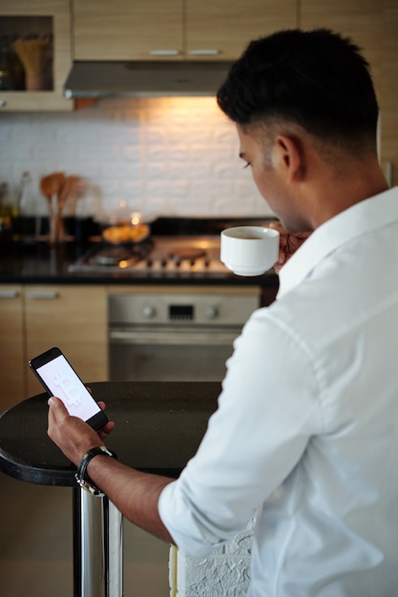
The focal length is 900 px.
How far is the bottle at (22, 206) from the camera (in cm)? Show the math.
Opposite edges: (22, 171), (38, 237)
True size ≈ 32.4 cm
Size in pixels = √((38 - 22)² + (237 - 171)²) = 68 px
Depth = focal length · true size / size in pixels = 900 · 32.4 / 68 = 428.8 cm
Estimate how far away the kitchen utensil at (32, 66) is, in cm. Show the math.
Opposite edges: (32, 36), (32, 91)
True size ≈ 23.3 cm
Size in pixels = 91 - 36 = 55 px
Depth = focal length · true size / size in pixels = 900 · 23.3 / 55 = 381.3 cm
